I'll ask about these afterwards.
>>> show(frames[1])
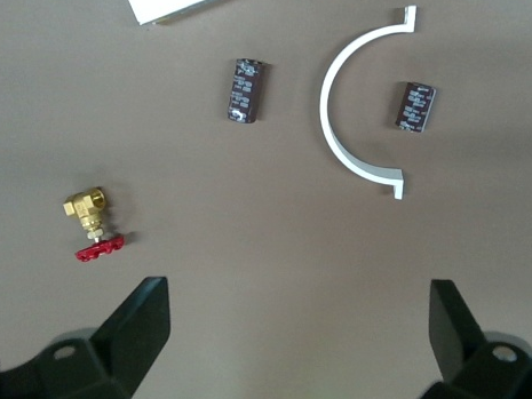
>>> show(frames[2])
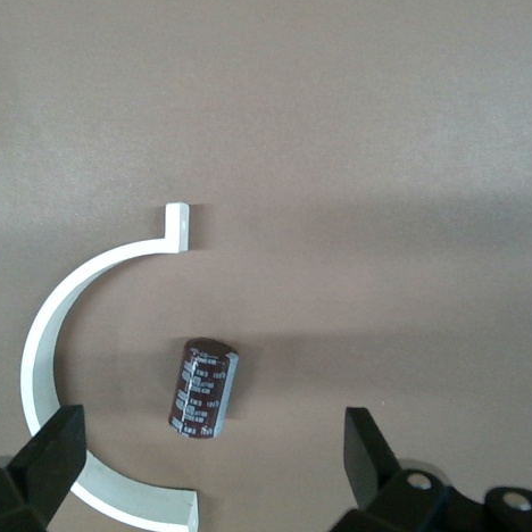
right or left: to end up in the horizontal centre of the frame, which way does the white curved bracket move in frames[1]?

left

